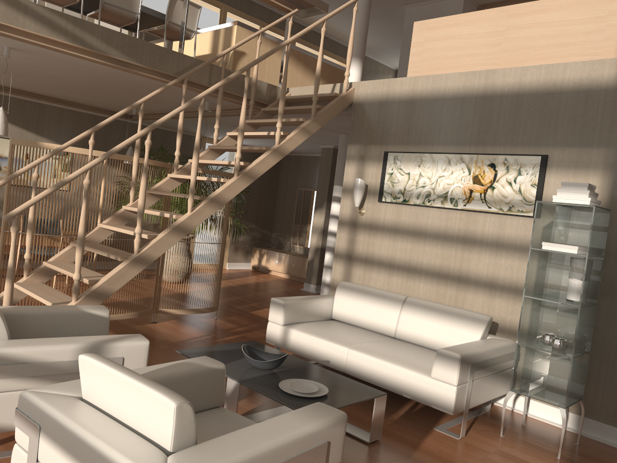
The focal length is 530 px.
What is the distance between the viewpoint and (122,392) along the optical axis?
1808mm

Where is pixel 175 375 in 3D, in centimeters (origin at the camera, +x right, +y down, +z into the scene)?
(-59, 63, 234)

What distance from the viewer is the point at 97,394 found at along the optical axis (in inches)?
75.3

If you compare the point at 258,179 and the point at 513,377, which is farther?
the point at 258,179

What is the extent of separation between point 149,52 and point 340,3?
5716 millimetres

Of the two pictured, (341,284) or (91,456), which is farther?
(341,284)

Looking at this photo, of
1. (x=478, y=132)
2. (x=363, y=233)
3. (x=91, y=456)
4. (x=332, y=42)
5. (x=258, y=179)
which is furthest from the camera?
(x=332, y=42)

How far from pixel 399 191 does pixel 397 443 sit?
2417 millimetres

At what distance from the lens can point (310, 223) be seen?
33.9 ft

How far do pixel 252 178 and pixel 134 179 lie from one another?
111 centimetres

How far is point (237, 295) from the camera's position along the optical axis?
7663mm

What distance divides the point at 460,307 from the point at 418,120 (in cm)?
173

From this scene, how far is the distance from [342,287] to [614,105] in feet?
8.43

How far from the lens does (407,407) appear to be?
12.9 feet

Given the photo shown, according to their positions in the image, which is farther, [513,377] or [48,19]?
[48,19]

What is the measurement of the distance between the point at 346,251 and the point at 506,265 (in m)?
1.66

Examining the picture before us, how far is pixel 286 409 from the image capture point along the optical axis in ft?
11.7

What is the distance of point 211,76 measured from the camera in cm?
545

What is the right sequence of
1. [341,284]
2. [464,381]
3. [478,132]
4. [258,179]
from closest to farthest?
[464,381] → [478,132] → [341,284] → [258,179]

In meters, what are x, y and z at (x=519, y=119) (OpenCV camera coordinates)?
(1.69, -0.89, 4.28)

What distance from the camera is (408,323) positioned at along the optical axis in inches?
170

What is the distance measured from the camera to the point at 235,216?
10331mm

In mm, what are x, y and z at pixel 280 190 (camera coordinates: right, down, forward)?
(-575, -847, 10960)
